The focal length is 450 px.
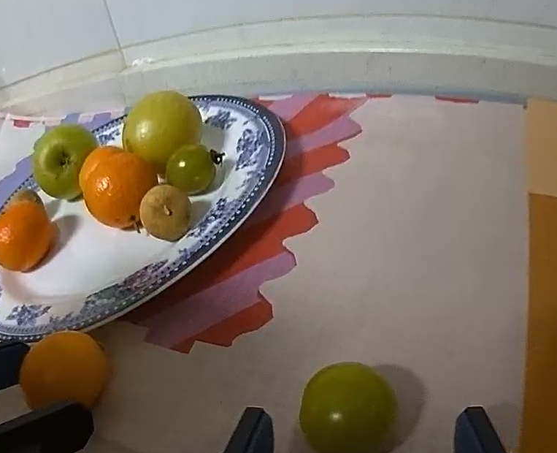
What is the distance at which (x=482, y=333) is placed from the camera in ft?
0.47

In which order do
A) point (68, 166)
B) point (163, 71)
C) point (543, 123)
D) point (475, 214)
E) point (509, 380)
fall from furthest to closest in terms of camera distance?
point (163, 71) > point (68, 166) > point (543, 123) > point (475, 214) > point (509, 380)

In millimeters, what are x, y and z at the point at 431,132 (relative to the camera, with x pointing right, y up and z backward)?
(84, 55, -240)

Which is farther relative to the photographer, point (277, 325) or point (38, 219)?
point (38, 219)

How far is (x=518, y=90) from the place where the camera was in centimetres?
23.0

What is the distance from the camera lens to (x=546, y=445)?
0.348ft

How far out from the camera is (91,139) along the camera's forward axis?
0.28 metres

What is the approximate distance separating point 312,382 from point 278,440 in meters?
0.03

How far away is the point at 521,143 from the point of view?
0.22m

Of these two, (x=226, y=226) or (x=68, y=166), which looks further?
(x=68, y=166)

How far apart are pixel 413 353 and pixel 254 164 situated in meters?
0.14

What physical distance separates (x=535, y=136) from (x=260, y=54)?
18.3 cm

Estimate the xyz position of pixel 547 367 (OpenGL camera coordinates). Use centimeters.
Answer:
(9.0, -4.6, -12.6)

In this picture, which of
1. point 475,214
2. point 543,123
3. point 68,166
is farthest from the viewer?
point 68,166

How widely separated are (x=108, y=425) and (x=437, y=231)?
15.8cm

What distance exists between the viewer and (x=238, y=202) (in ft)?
0.70

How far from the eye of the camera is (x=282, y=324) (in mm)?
169

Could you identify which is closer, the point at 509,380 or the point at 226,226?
the point at 509,380

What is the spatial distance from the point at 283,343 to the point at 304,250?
49 mm

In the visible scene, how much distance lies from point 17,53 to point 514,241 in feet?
1.59

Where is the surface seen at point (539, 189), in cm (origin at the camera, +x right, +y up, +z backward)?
(12.5, 2.2, -19.3)

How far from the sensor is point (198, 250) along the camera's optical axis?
191mm

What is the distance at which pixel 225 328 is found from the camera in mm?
174
